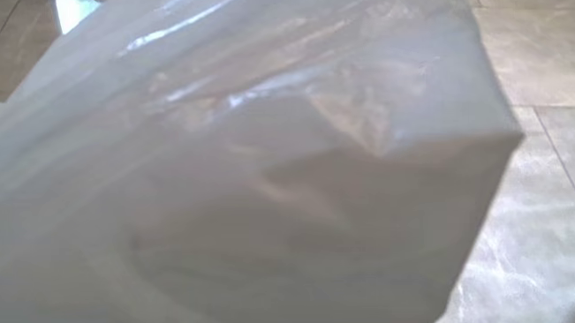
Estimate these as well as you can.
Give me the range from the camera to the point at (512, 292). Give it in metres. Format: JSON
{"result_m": 0.921}
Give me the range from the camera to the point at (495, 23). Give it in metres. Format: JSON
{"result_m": 1.503}
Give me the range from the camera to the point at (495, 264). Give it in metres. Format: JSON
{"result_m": 0.958}
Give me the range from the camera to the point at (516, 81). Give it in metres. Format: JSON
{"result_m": 1.323}
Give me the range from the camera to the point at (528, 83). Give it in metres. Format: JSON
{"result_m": 1.328}
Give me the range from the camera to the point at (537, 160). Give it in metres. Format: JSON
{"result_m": 1.144}
